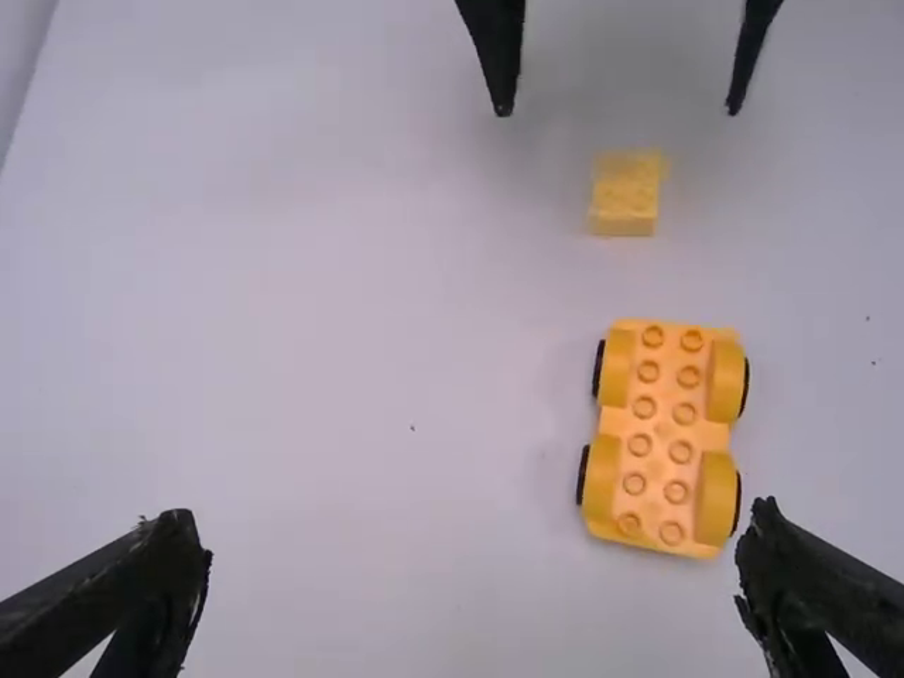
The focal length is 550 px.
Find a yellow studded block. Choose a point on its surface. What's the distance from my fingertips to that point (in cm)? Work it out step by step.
Where the fingertips would meet: at (466, 544), depth ≈ 9.5 cm
Yellow studded block: at (629, 177), depth ≈ 27.2 cm
Forward = object depth − fingertip depth = 27.2 − 9.5 = 17.7 cm
Right of the fingertips ≈ 8.1 cm
Down from the fingertips ≈ -11.7 cm
Distance = √(forward² + right² + down²) = √(17.7² + 8.1² + (-11.7)²) = 22.7 cm
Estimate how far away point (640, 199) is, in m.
0.26
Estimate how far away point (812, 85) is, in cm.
28.2
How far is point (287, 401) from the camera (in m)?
0.29
